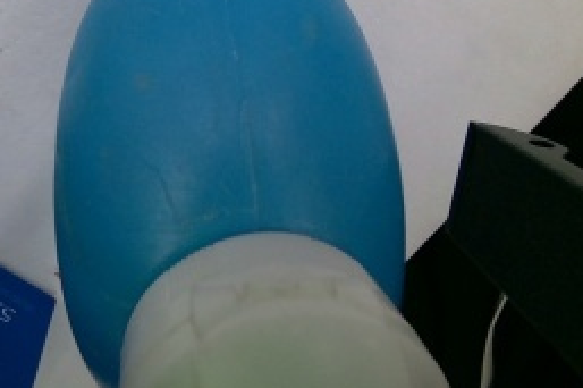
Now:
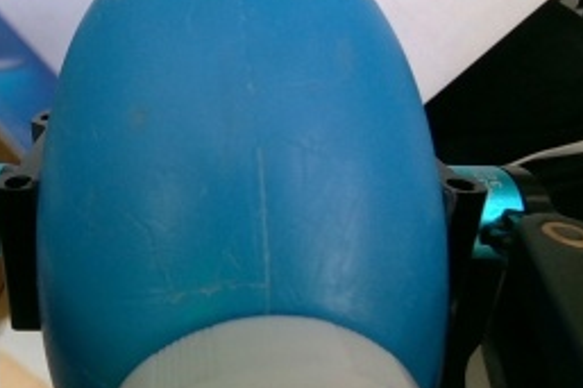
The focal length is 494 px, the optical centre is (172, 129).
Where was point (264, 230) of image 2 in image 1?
moved
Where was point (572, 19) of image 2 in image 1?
out of view
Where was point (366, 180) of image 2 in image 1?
moved
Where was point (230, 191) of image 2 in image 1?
moved
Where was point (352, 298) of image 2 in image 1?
moved
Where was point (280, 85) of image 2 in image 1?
moved
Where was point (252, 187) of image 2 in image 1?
moved
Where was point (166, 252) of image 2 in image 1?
moved
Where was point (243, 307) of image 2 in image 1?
moved
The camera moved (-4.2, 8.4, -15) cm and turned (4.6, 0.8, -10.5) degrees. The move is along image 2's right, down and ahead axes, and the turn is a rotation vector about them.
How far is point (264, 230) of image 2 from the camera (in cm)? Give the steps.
In image 1: it moved, so can't triangulate
Depth ~ 6.5 cm
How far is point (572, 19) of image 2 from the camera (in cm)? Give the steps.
In image 1: out of view, so can't triangulate
Depth ~ 48.3 cm
